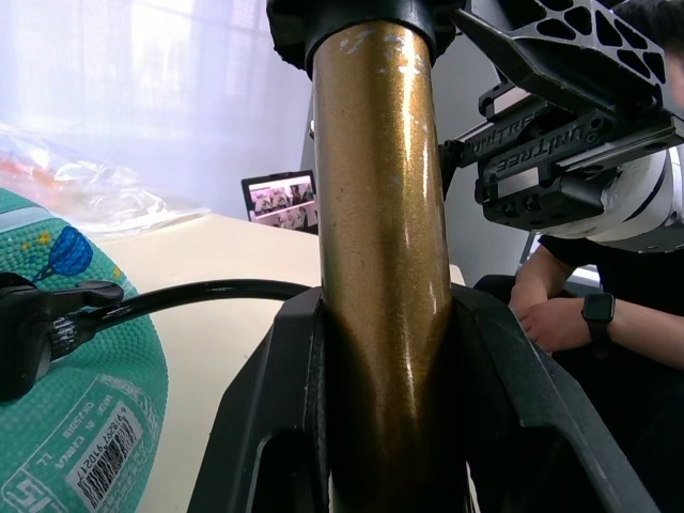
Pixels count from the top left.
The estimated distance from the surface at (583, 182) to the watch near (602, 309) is 0.59 metres.
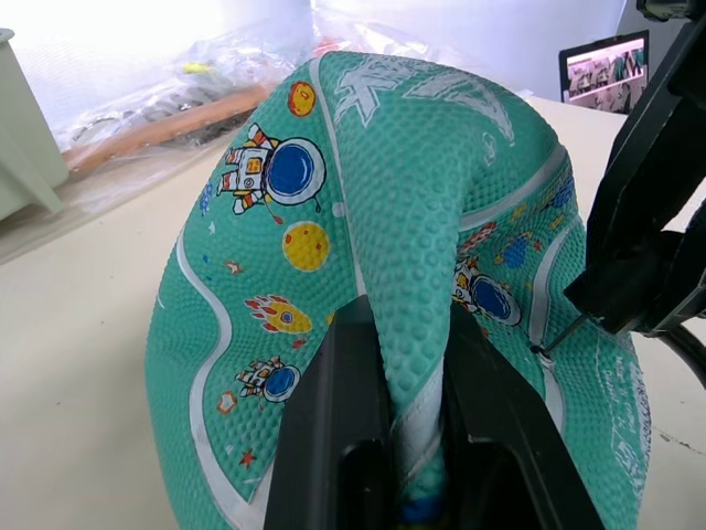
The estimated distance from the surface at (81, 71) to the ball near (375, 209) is 0.61 metres.
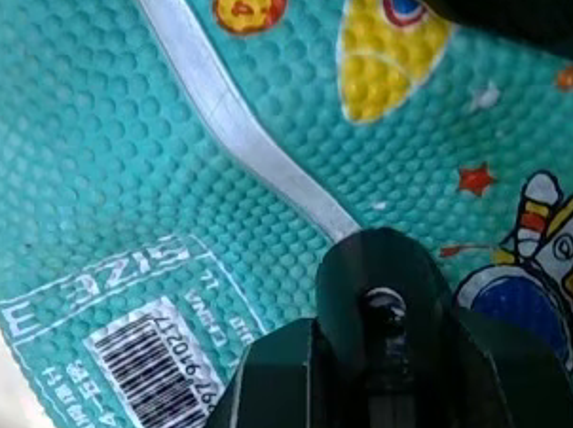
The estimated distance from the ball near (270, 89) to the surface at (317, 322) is 0.03 metres.
